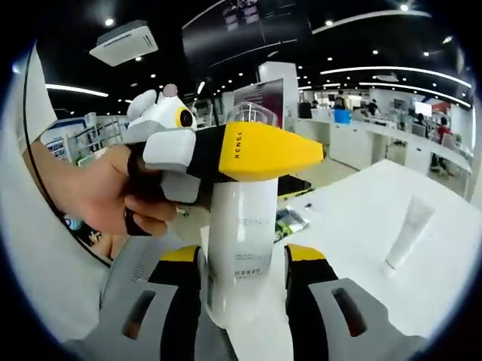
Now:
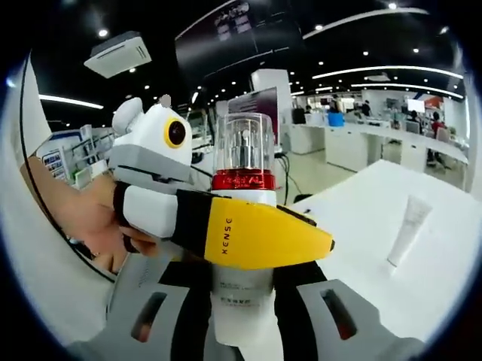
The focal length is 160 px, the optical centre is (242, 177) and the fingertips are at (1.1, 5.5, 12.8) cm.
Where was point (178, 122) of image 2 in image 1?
[187, 111]
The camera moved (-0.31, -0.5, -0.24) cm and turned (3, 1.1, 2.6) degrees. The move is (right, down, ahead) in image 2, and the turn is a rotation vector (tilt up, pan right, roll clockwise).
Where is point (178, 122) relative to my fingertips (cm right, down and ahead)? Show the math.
Same point in image 1: (187, 111)
Lens distortion: small
Corrected for the turn = (187, 111) rotated by (-3, -1.1, -2.6) degrees = (182, 123)
Shift in x = 182 − 178 = 4 px, too small to triangulate
Estimated depth ≈ 13.5 cm
Right of the camera ≈ -6.0 cm
Down from the camera ≈ -5.2 cm
From the fingertips = (right, down, depth) − fingertips = (-6.0, -5.2, 13.5) − (1.1, 5.5, 12.8) = (-7.1, -10.7, 0.7) cm
Between the fingers? no
